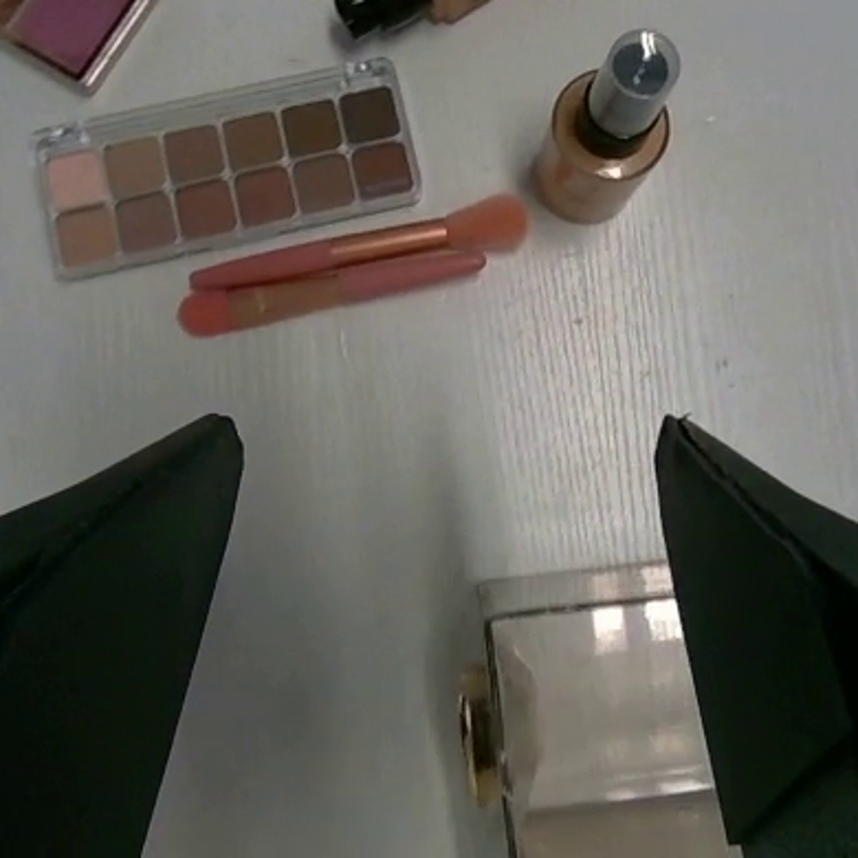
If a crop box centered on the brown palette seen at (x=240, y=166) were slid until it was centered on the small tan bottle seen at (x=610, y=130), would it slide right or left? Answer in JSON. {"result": "right"}
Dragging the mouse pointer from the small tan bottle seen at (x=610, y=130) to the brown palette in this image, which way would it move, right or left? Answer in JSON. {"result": "left"}
